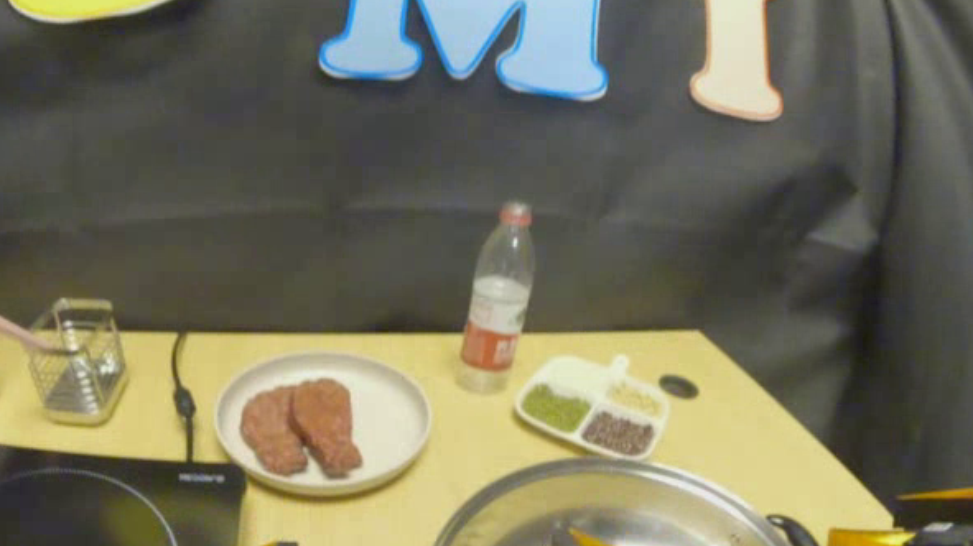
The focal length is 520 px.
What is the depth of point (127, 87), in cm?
47.0
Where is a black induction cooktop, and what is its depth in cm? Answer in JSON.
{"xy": [53, 535], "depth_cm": 28.2}
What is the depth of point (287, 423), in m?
0.497
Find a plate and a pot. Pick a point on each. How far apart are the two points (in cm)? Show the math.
Plate: pixel (389, 407), depth ≈ 54.9 cm
Pot: pixel (652, 510), depth ≈ 37.3 cm
Offset in the image plane ≈ 23.3 cm
Depth offset = 54.9 − 37.3 = 17.6 cm
Straight-line distance = √(offset in the image plane² + depth offset²) = √(23.3² + 17.6²) = 29.2 cm
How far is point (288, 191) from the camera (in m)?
0.576
